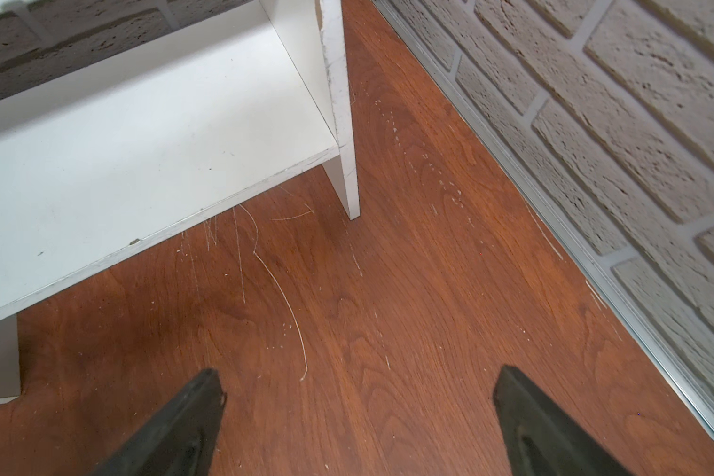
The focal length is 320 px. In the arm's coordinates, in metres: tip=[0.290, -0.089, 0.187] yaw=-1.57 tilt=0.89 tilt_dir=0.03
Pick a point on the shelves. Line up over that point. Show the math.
Shelves: at (341, 126)
Where the gripper would land: (373, 372)
Error right in the image: about -0.017 m
Error up in the image: about 0.125 m
Image right, in the arm's axes = (cos(yaw), sin(yaw)) = (cos(-1.57), sin(-1.57)) = (0.001, -1.000)
Image up, in the arm's axes = (-sin(yaw), cos(yaw)) = (1.000, 0.001)
Move = error right * image right + error up * image up = -0.017 * (0.001, -1.000) + 0.125 * (1.000, 0.001) = (0.125, 0.017) m
Goal = tip + move = (0.290, -0.089) + (0.125, 0.017) = (0.415, -0.072) m
Length of the move = sqrt(0.125^2 + 0.017^2) = 0.126 m
Lined up to begin with (within 0.02 m)? 0.126 >= 0.02, so no
